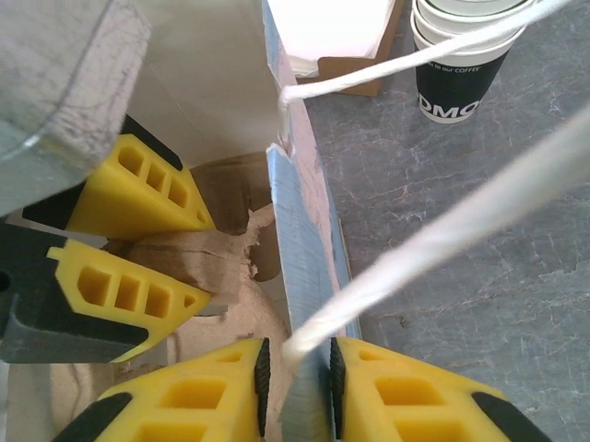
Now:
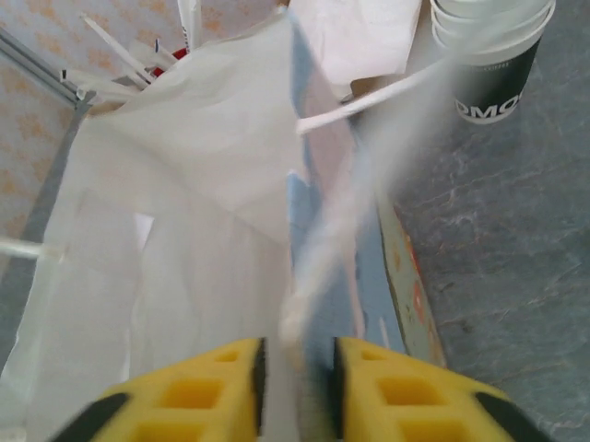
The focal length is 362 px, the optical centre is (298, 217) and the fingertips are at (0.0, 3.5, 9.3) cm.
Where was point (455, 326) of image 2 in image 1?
[394, 320]
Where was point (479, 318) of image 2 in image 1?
[417, 314]
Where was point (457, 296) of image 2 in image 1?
[399, 291]
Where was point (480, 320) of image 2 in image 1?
[417, 316]
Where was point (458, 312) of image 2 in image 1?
[398, 307]
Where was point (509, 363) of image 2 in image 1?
[438, 358]
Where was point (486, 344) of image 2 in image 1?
[420, 340]
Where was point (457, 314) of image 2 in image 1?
[397, 309]
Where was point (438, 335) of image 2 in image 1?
[377, 328]
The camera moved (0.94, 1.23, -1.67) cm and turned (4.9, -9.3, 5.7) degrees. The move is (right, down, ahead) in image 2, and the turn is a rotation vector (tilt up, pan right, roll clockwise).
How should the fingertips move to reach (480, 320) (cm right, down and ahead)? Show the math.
In image 1: (417, 316)
Lens distortion: small
With the camera's turn undone = (417, 316) rotated by (-4.9, 9.3, -5.7) degrees = (503, 342)
Disparity in x = 503 - 480 = 23 px
Pixels from centre = 503 - 298 = 205 px
Depth = (focal length * move right - pixels from centre * move ahead) / disparity = (362 * 0.94 - 205 * (-1.67)) / 23 = (340.28 - (-342.35)) / 23 = 682.63 / 23 = 29.7 cm
Right of the camera: about 15.1 cm
Down from the camera: about 8.6 cm
Offset = (right, down, depth) - fingertips = (15.1, 8.6, 29.7) - (0.0, 3.5, 9.3) = (15.1, 5.1, 20.4) cm
Is that point where the fingertips would close? no
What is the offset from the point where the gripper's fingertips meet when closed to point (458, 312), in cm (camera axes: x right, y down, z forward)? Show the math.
In image 1: (398, 307)
Lens distortion: small
With the camera's turn undone = (398, 307) rotated by (-4.9, 9.3, -5.7) degrees = (479, 333)
Disparity in x = 479 - 458 = 21 px
Pixels from centre = 479 - 298 = 181 px
Depth = (focal length * move right - pixels from centre * move ahead) / disparity = (362 * 0.94 - 181 * (-1.67)) / 21 = (340.28 - (-302.27)) / 21 = 642.55 / 21 = 30.6 cm
Right of the camera: about 13.7 cm
Down from the camera: about 8.1 cm
Offset = (right, down, depth) - fingertips = (13.7, 8.1, 30.6) - (0.0, 3.5, 9.3) = (13.7, 4.6, 21.3) cm
Is that point where the fingertips would close? no
